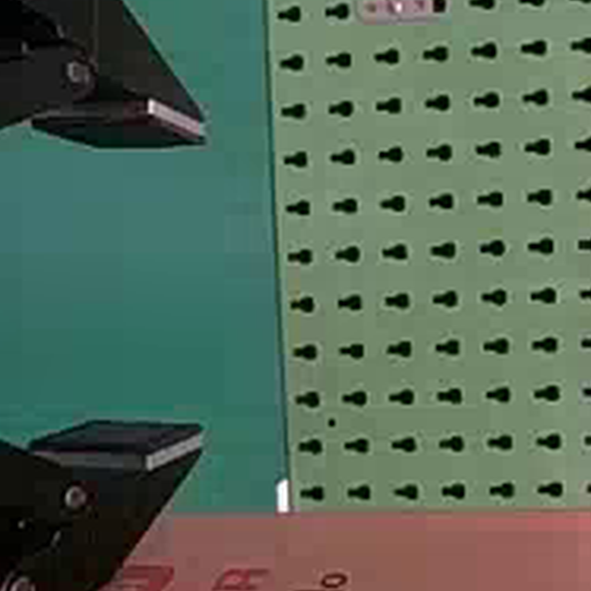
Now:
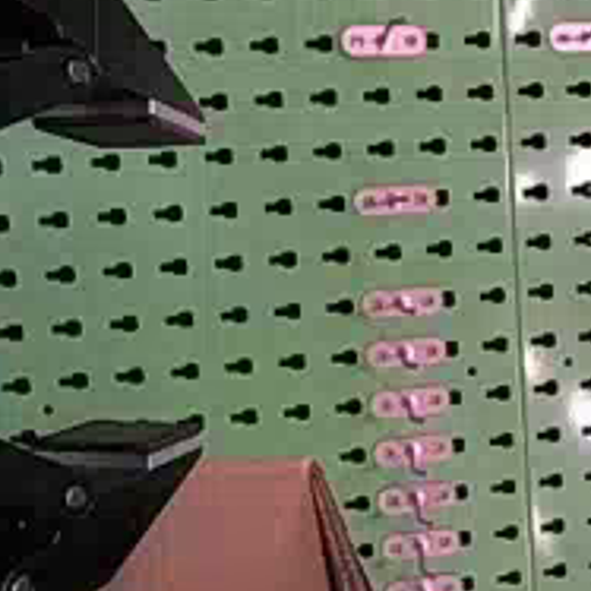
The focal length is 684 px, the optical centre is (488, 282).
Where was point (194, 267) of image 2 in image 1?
[463, 299]
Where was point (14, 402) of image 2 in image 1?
[306, 414]
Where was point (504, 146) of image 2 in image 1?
out of view
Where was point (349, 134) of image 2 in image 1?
out of view
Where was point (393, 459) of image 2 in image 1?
out of view
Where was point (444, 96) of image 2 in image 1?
out of view
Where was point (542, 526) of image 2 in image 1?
out of view
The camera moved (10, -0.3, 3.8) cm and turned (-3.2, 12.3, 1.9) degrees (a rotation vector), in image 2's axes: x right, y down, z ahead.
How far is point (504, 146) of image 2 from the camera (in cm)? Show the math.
Match in image 1: out of view, so can't triangulate
Depth by eye: about 65.5 cm
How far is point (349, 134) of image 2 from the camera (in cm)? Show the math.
Match in image 1: out of view, so can't triangulate
Depth by eye: about 63.3 cm
